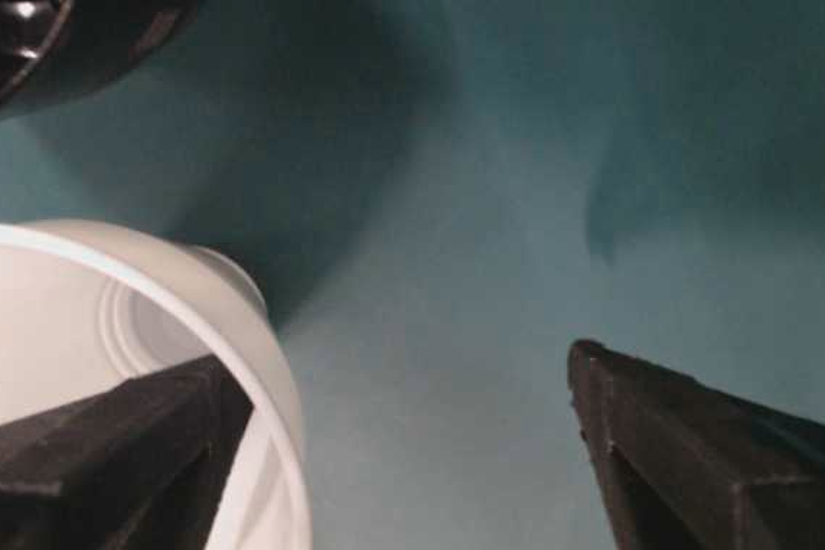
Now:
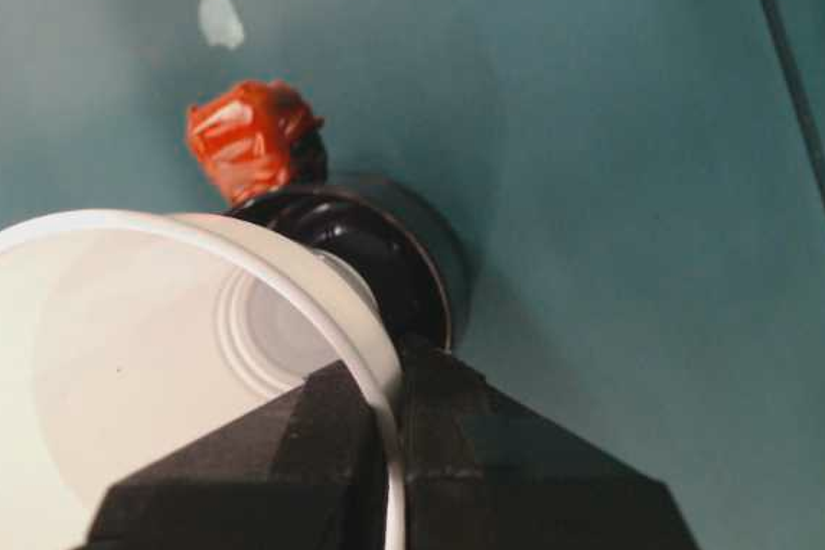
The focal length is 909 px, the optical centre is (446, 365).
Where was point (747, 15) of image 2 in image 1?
out of view
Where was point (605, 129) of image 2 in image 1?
out of view
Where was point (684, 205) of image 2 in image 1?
out of view
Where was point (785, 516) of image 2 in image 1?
[771, 273]
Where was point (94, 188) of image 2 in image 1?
out of view
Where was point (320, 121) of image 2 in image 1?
out of view
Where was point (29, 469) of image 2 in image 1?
out of view
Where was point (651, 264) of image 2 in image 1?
out of view
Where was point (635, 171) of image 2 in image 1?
out of view
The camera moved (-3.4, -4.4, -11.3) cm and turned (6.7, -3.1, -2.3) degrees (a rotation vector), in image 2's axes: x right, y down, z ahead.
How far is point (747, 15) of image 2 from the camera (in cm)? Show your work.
In image 1: out of view, so can't triangulate
Depth ≈ 25.8 cm
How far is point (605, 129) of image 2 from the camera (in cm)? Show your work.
In image 1: out of view, so can't triangulate
Depth ≈ 27.1 cm
